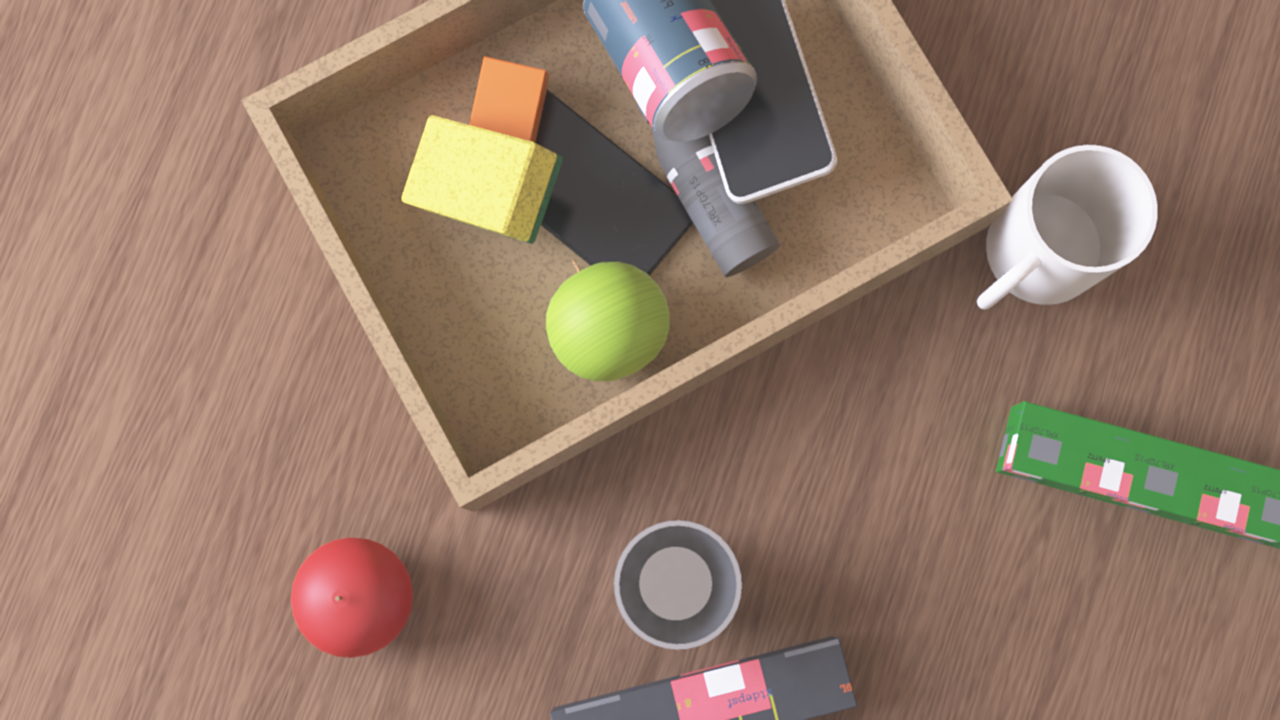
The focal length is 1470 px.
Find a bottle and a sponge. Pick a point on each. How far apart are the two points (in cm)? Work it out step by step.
Bottle: at (712, 206), depth ≈ 97.0 cm
Sponge: at (482, 178), depth ≈ 93.1 cm
Difference across the image ≈ 14.8 cm
Depth difference = 97.0 − 93.1 = 3.9 cm
Distance = √(difference across the image² + depth difference²) = √(14.8² + 3.9²) = 15.3 cm
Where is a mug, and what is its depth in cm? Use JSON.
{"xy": [1075, 222], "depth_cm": 100.8}
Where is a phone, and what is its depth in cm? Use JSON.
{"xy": [775, 110], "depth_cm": 96.5}
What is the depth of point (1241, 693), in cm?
96.7
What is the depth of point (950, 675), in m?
0.970
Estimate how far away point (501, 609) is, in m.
0.979
